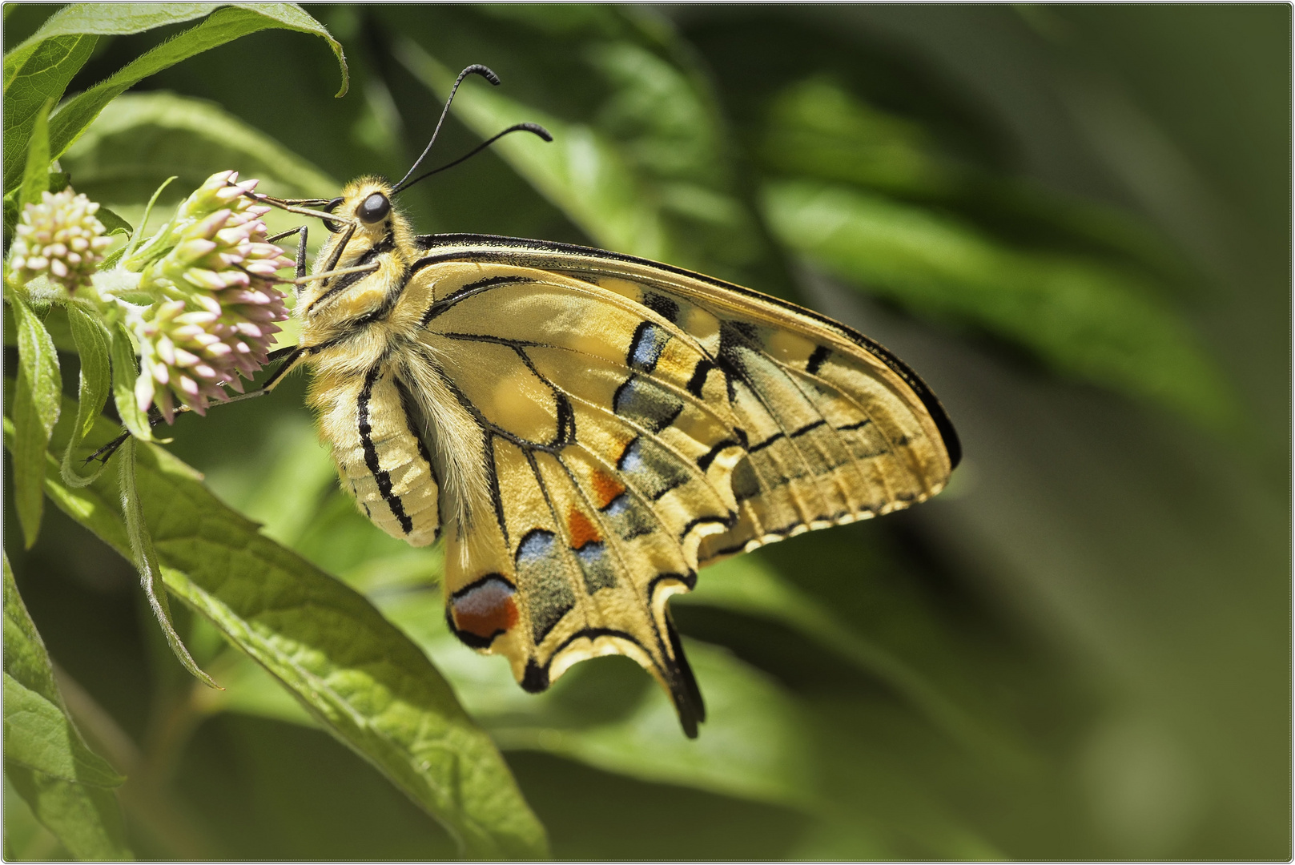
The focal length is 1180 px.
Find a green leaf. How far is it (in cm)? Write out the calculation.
Location: (1005, 293)
Edges: (768, 195), (1227, 386)
Apparent span = sqrt((1227 - 768)**2 + (386 - 195)**2) = 497 px
Actual span ~ 5.2 cm
Distance from the camera = focal length * actual span / apparent span = 1180 * 5.2 / 497 = 12.3 cm
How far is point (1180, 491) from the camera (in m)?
0.169
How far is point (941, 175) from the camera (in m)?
0.123
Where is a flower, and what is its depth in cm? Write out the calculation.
Location: (207, 298)
Edges: (169, 422), (236, 174)
Apparent span = sqrt((236 - 169)**2 + (422 - 174)**2) = 257 px
Actual span ~ 1.5 cm
Distance from the camera = focal length * actual span / apparent span = 1180 * 1.5 / 257 = 6.9 cm
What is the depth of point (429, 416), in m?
0.088
